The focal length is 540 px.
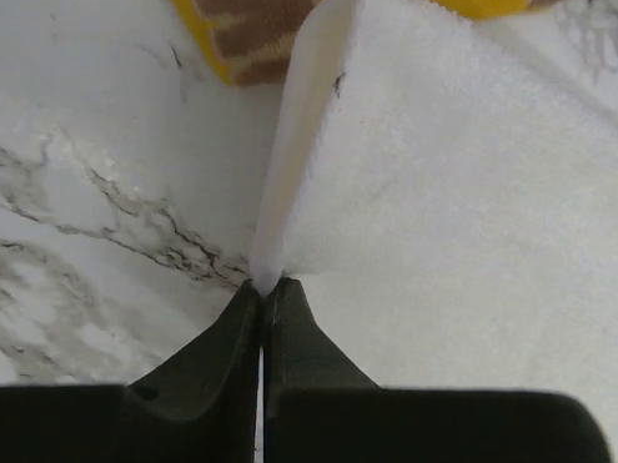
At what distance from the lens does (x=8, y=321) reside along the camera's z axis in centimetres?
19.9

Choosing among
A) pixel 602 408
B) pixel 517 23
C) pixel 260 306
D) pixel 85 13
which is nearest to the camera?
pixel 260 306

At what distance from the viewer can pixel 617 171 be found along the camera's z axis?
0.678ft

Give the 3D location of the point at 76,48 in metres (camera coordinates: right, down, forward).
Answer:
(-0.074, -0.059, 0.169)

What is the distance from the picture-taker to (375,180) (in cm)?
18.7

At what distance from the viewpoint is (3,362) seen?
20.4 cm

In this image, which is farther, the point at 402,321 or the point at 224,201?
the point at 402,321

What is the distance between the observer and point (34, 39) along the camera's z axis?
16.6 cm

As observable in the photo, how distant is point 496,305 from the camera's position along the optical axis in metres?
0.226

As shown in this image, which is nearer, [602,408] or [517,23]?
[517,23]

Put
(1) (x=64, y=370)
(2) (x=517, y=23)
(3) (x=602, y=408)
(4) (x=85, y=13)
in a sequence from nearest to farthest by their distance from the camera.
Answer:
(4) (x=85, y=13) → (2) (x=517, y=23) → (1) (x=64, y=370) → (3) (x=602, y=408)

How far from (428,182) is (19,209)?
14.4 cm

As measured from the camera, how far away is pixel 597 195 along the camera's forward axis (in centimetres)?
21.0

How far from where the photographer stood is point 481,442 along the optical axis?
0.105 feet

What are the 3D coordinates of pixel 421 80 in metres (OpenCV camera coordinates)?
(0.035, -0.048, 0.171)

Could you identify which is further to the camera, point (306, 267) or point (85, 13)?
point (306, 267)

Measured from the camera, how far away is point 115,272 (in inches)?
7.82

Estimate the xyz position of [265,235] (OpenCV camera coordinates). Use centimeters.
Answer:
(-1.3, 0.1, 15.8)

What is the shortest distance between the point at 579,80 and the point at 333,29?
0.103 metres

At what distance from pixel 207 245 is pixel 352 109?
0.074m

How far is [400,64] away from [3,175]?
136 millimetres

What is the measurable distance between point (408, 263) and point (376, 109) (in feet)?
0.216

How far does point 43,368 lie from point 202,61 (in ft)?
0.437
